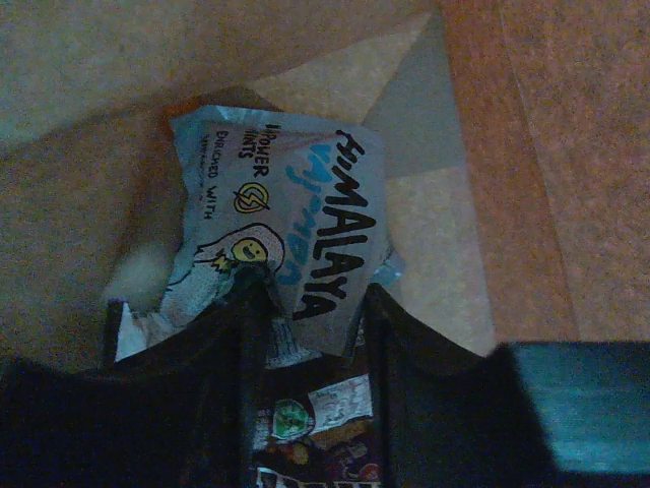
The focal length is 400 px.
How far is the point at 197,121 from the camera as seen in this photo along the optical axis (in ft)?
0.460

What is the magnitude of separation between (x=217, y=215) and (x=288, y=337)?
0.046 m

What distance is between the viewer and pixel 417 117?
6.76 inches

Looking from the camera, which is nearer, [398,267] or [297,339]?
[297,339]

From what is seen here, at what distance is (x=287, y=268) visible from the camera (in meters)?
0.130

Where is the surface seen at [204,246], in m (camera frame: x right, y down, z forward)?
(-0.042, 0.002, 0.130)

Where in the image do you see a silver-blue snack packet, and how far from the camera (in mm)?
(294, 224), 132 mm

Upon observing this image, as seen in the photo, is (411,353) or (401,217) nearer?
(411,353)

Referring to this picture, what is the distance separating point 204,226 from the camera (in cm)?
13.1

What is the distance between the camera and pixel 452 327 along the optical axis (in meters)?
0.189

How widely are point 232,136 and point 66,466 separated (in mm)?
121

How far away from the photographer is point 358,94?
0.544ft

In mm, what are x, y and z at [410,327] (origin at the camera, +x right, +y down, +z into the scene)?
(18, 20, 94)

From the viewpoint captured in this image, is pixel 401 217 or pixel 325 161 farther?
pixel 401 217

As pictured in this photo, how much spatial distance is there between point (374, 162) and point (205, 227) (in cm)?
6.6

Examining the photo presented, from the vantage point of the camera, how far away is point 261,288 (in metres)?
0.125

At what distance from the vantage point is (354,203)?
14.1 cm

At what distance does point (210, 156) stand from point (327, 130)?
0.149 feet
